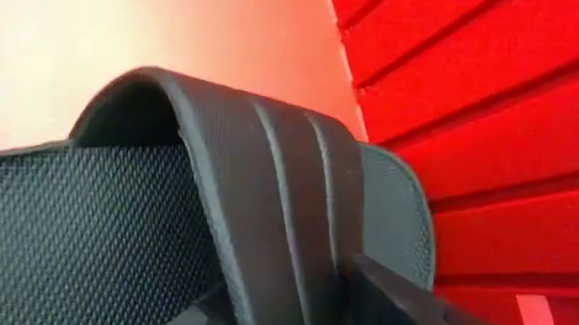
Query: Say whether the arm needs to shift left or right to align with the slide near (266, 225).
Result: Easy: left.
